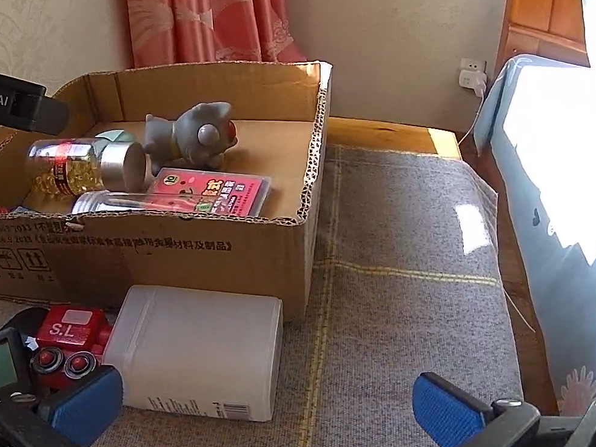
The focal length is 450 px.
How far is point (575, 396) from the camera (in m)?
0.581
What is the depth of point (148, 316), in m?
0.223
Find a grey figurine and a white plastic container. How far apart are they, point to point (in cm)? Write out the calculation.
Grey figurine: pixel (194, 141), depth ≈ 33.6 cm
White plastic container: pixel (188, 351), depth ≈ 21.0 cm
Gap in the image plane ≈ 13.9 cm
Depth gap = 33.6 − 21.0 = 12.6 cm
Distance = √(gap in the image plane² + depth gap²) = √(13.9² + 12.6²) = 18.8 cm
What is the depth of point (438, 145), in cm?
42.4
